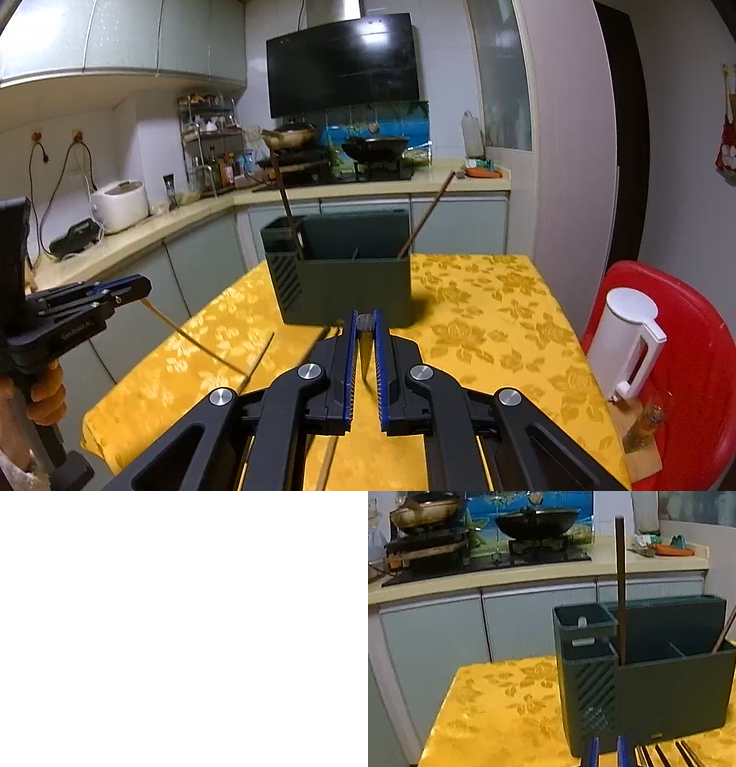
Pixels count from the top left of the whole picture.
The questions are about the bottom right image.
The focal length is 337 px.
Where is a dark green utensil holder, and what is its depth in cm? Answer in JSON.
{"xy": [658, 684], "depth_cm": 36.7}
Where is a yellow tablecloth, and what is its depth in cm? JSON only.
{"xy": [506, 727], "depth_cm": 44.1}
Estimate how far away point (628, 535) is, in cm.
153.7
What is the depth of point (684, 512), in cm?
122.8
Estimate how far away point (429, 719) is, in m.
1.119
